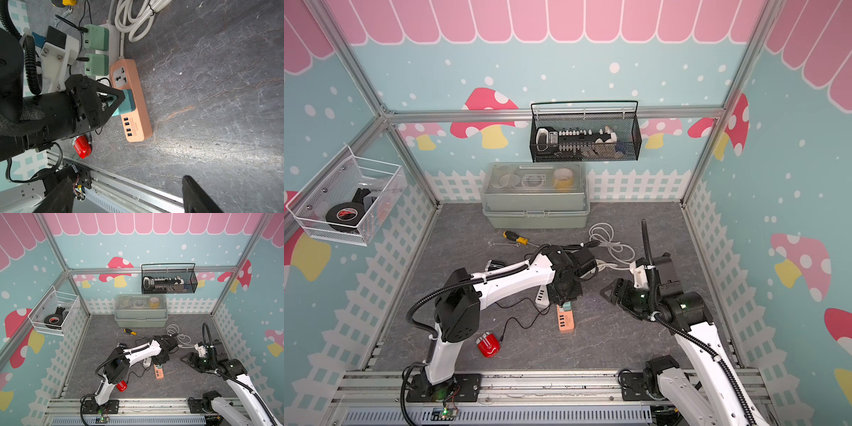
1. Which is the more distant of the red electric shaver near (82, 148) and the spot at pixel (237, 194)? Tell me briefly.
I'd go with the red electric shaver near (82, 148).
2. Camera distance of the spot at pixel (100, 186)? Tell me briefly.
It's about 460 mm away.
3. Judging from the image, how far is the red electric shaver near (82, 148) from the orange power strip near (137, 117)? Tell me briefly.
Around 253 mm, point to point.
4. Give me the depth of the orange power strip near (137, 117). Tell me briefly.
About 289 mm.
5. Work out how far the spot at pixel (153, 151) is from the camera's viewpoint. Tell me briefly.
It's 314 mm away.
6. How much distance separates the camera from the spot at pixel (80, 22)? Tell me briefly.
I'd say 405 mm.
